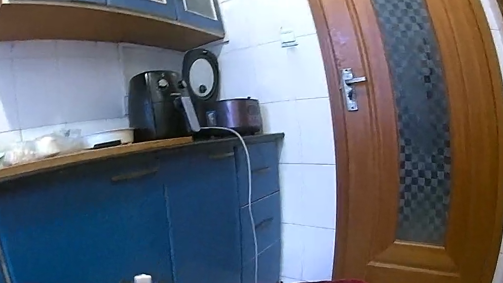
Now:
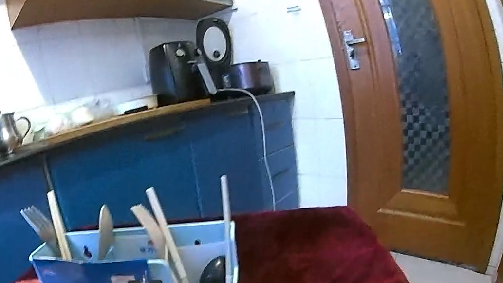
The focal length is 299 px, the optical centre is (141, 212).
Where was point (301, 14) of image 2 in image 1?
[297, 50]
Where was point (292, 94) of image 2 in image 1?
[281, 136]
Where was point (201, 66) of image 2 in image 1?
[185, 100]
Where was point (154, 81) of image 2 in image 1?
[132, 114]
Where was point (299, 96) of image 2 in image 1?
[288, 138]
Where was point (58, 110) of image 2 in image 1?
[22, 137]
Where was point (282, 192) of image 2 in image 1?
[265, 243]
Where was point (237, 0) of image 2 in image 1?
[230, 32]
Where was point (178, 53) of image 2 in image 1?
[161, 83]
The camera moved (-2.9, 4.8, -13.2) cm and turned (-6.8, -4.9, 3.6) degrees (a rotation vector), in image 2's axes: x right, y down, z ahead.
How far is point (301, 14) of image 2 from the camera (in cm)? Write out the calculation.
Same point in image 1: (297, 50)
Lens distortion: too large to triangulate
Depth by eye ≈ 103.7 cm
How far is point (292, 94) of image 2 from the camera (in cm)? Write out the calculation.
Same point in image 1: (281, 136)
Lens distortion: too large to triangulate
Depth by eye ≈ 127.9 cm
